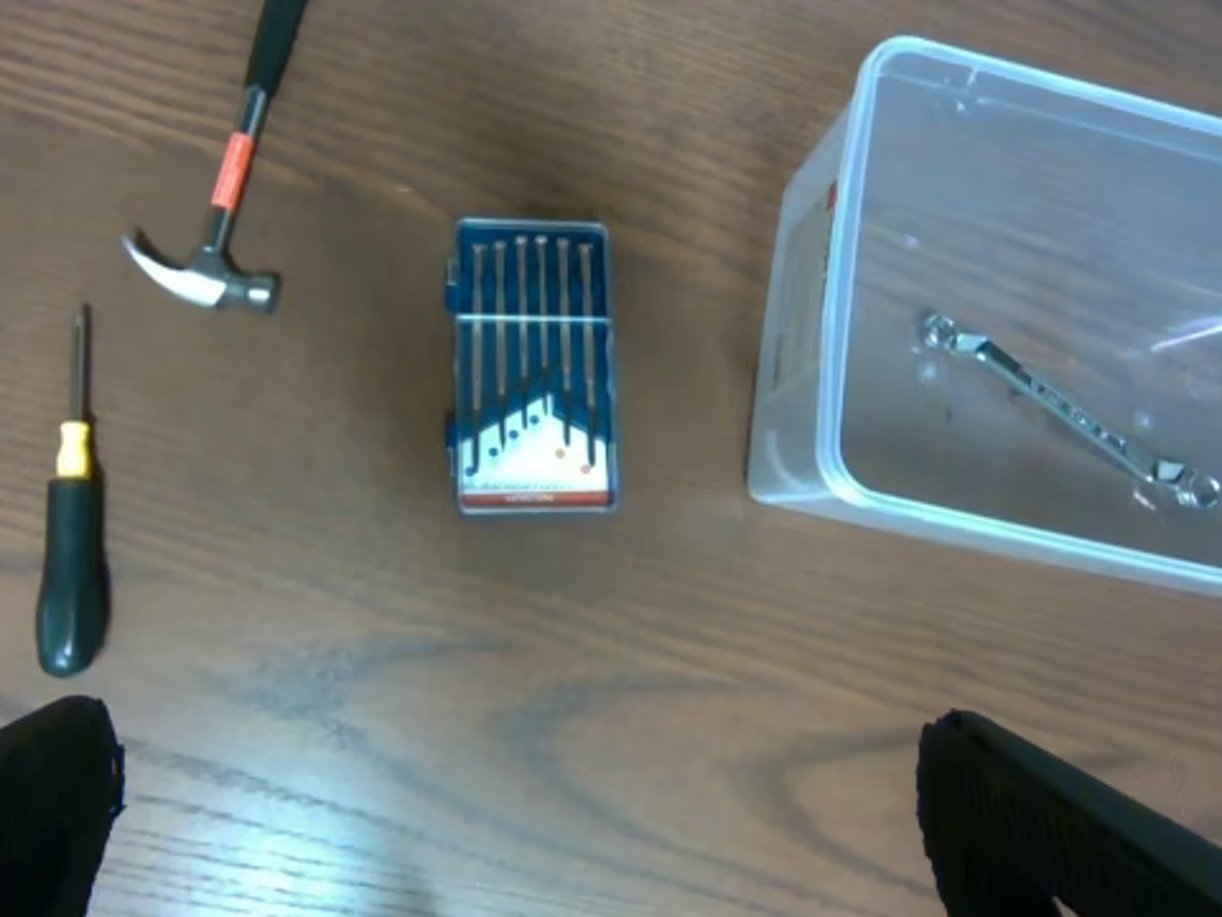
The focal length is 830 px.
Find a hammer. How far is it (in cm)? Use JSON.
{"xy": [207, 281], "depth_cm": 35.2}
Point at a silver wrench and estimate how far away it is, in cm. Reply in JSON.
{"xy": [1159, 469], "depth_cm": 40.7}
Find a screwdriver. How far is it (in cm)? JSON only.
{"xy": [72, 607], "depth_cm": 31.7}
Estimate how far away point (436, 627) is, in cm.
34.9
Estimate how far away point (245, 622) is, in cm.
33.9
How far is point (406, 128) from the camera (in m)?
0.384
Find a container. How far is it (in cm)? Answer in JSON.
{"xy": [1057, 215], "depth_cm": 42.6}
